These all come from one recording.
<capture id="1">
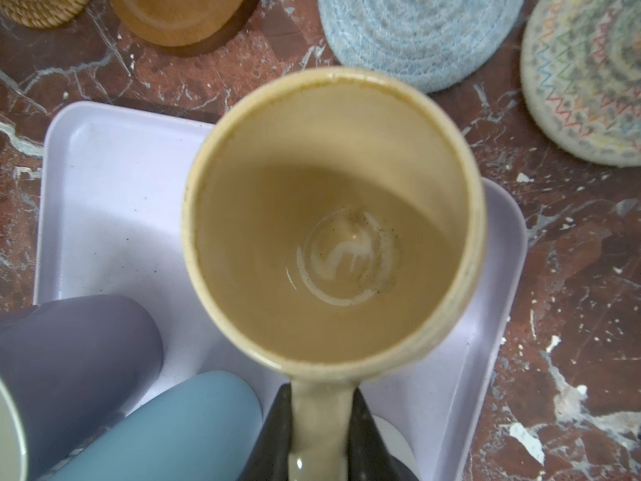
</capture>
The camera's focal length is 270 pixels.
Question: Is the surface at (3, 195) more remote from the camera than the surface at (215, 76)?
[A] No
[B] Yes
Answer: B

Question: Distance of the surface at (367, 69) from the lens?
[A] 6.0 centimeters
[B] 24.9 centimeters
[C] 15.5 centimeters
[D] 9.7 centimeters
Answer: C

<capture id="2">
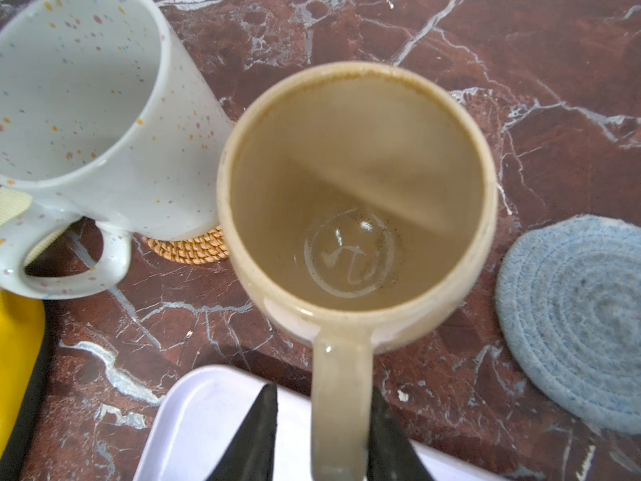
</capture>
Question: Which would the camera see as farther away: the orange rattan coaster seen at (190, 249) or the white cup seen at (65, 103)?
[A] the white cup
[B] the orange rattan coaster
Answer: B

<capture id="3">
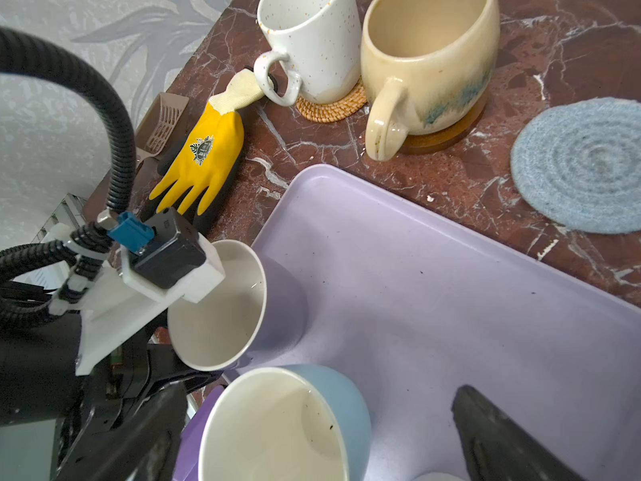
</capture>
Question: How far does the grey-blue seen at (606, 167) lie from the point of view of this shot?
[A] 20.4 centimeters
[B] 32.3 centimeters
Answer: A

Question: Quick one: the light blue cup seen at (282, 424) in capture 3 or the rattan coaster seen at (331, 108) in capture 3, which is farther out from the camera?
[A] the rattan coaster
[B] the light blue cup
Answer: A

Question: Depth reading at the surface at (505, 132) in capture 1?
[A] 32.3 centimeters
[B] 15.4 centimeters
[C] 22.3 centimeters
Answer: B

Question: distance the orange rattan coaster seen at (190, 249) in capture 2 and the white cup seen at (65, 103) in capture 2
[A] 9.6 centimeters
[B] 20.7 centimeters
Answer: A

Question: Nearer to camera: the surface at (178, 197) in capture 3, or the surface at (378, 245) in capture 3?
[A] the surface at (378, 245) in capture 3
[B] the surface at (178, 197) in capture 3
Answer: A

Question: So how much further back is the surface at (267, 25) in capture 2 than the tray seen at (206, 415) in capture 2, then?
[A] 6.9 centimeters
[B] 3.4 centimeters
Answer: A

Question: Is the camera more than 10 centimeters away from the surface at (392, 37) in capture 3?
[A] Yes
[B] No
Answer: A

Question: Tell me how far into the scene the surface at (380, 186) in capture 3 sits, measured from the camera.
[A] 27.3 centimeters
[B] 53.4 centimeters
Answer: A

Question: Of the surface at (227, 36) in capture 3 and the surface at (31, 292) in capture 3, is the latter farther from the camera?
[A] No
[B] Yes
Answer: A

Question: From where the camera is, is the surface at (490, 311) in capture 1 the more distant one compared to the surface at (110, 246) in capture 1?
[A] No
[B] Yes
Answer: A

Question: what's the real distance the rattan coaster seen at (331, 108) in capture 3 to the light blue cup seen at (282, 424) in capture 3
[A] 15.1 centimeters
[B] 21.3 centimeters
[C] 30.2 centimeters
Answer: C

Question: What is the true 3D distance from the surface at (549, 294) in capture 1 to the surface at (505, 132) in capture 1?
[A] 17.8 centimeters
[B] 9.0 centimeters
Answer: B

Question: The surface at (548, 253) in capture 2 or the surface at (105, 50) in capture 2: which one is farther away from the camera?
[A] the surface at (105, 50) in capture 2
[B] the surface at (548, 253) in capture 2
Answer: B

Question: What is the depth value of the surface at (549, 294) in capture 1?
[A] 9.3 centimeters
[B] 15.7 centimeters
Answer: B

